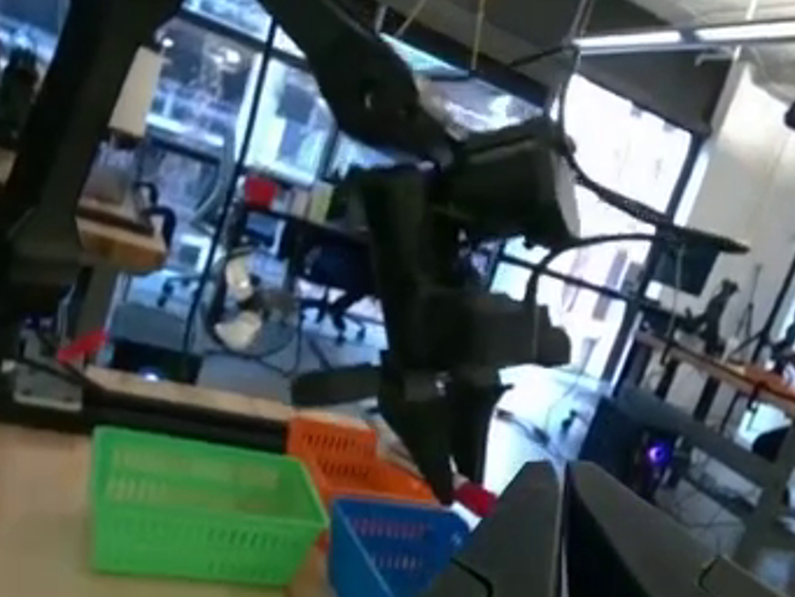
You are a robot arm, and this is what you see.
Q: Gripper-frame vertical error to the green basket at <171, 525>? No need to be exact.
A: down by 8 in
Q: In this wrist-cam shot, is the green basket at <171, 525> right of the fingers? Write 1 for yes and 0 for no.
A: 0
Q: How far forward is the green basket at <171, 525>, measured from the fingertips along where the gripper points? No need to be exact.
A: 12 in
